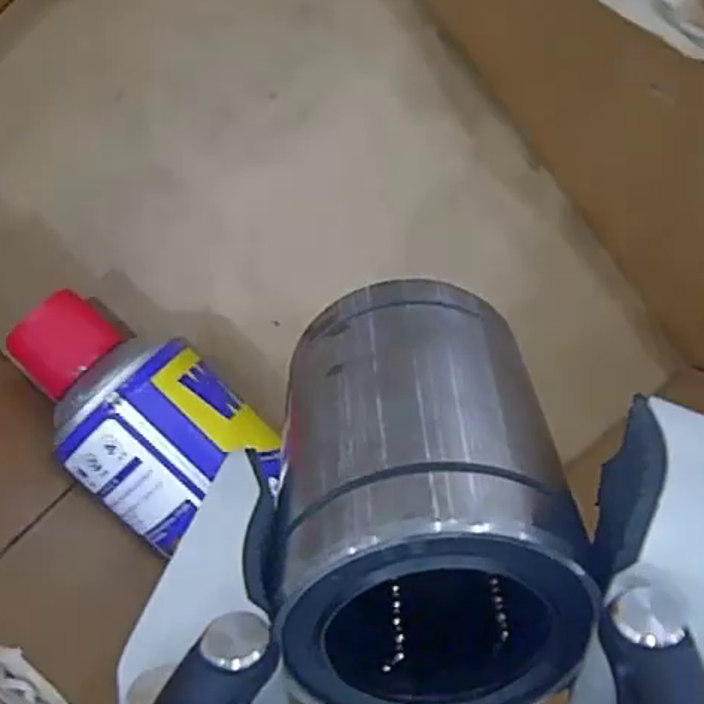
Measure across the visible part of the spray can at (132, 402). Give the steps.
Physical span ≈ 6.2 cm
Edge pixels: (65, 473), (187, 346)
Apparent span = √((187 - 65)² + (473 - 346)²) = 176 px
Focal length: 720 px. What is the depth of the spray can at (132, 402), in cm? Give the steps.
Distance from the camera = focal length × physical span / apparent span = 720 × 6.2 / 176 = 25.4 cm
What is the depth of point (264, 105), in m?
0.28
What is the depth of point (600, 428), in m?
0.33
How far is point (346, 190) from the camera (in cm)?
29.1
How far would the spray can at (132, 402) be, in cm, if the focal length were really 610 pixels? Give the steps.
Distance from the camera = focal length × physical span / apparent span = 610 × 6.2 / 176 = 21.5 cm
